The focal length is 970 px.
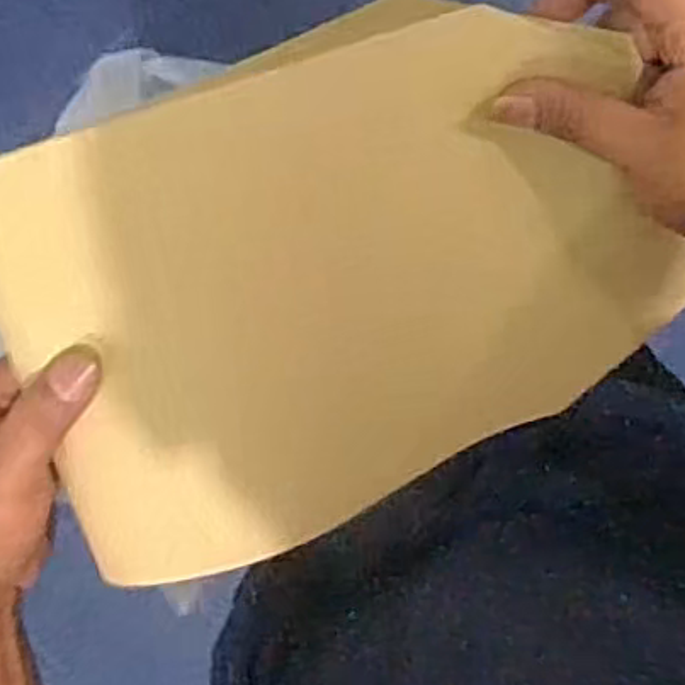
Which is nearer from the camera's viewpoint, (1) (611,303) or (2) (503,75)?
(2) (503,75)

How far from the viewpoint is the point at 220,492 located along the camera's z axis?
1.283ft

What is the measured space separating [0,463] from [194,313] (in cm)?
9.7

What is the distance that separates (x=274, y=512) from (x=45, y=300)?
0.126 meters

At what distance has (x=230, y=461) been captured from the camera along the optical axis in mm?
392

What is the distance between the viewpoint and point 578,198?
40.8 cm

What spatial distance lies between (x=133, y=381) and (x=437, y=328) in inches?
5.17

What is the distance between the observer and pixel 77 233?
36.2 centimetres

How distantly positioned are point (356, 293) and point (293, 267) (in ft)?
0.098

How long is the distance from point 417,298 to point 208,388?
9.7 centimetres

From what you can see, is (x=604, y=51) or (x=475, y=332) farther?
(x=475, y=332)

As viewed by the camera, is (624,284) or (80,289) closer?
(80,289)

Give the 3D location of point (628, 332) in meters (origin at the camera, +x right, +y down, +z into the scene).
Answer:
(0.125, -0.004, 0.427)

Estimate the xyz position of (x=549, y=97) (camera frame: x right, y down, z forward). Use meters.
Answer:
(0.079, -0.093, 0.373)

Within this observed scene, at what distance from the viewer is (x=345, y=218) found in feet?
1.299

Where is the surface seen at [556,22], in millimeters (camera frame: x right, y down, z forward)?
(83, -124, 379)

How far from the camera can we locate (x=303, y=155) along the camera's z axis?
38.5 cm

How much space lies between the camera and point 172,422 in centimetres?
38.0

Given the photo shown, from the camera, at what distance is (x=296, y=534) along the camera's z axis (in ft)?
1.332

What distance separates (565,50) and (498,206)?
6.7 centimetres

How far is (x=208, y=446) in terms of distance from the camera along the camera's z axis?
38.7 cm
